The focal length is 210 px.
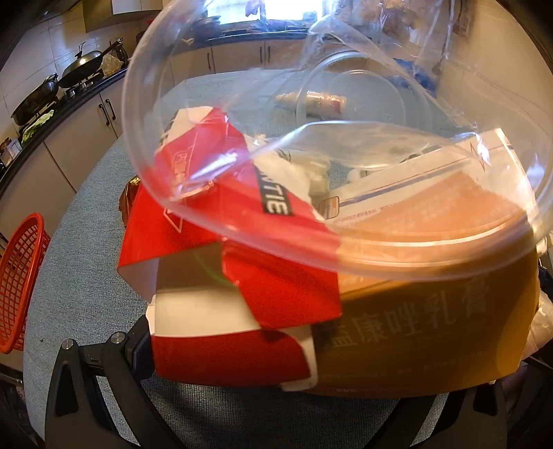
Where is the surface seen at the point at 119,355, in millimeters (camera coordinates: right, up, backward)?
(-56, -46, -51)

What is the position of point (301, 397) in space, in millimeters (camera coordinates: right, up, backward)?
(13, -82, -79)

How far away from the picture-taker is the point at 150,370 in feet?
0.201

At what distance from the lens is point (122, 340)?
60 millimetres

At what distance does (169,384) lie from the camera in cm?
7.9

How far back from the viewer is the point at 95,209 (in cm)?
14.9

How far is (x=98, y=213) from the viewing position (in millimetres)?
146

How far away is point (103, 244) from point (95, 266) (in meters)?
0.020

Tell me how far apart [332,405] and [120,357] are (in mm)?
96

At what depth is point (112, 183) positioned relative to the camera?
0.556ft

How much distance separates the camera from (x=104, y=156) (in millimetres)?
204

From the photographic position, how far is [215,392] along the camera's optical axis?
7.9cm

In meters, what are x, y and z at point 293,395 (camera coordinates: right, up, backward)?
(0.009, -0.081, -0.080)

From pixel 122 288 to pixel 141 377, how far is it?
0.074 m

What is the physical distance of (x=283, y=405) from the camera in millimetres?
76
